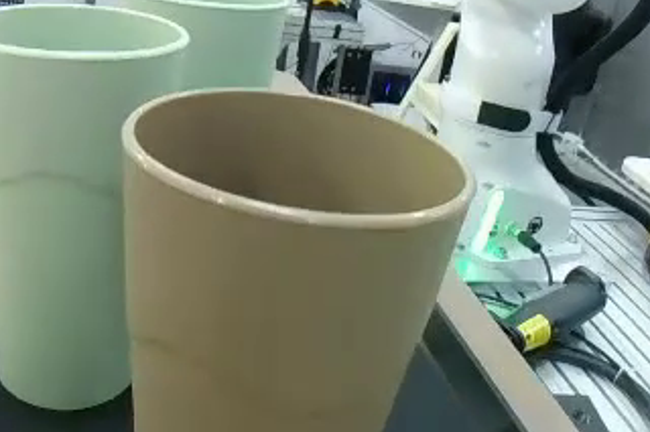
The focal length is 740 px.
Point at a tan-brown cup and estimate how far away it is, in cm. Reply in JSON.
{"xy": [297, 218], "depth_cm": 14.1}
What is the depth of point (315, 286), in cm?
14.9
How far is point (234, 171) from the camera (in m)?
0.218
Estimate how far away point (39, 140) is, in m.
0.237
